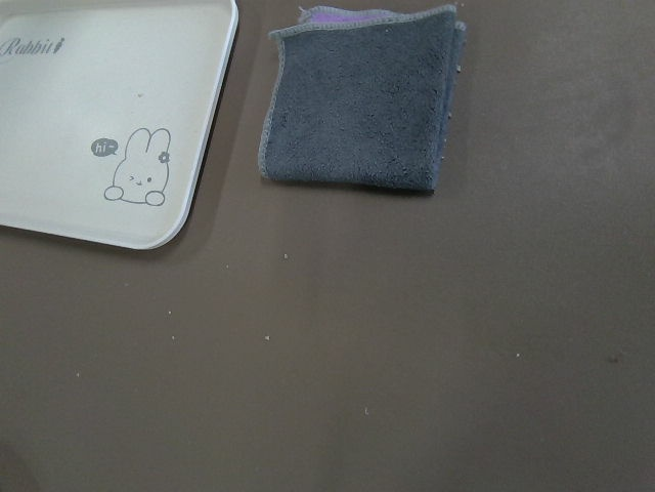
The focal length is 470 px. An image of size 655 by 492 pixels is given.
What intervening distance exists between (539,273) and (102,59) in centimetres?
39.8

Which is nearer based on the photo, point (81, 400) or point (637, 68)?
point (637, 68)

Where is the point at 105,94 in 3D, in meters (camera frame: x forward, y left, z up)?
(0.409, 0.193, 0.129)

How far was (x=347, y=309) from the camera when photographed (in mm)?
299

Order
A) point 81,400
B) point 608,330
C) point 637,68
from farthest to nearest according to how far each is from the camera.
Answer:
point 81,400 → point 637,68 → point 608,330

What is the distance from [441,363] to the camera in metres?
0.274

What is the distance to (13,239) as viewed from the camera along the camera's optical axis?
1.332 ft

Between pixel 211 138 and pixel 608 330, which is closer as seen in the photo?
pixel 608 330

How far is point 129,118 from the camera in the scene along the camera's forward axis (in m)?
0.394

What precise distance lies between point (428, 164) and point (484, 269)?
2.80 inches

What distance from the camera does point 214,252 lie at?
0.340 m

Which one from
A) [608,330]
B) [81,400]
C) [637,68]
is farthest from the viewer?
[81,400]

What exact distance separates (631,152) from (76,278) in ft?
1.294

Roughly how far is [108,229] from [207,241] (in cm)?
9.1

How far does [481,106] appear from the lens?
30.1 centimetres

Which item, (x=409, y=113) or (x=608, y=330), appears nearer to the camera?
(x=608, y=330)

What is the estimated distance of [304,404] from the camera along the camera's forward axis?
0.964ft

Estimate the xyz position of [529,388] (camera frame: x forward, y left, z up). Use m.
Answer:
(0.257, -0.109, -0.078)

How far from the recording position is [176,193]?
0.360 metres

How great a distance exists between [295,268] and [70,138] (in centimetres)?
24.8

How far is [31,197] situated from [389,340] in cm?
33.4

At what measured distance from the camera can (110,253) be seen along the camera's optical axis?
1.211ft

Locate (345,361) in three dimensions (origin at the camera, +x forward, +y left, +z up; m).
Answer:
(0.292, -0.010, -0.072)
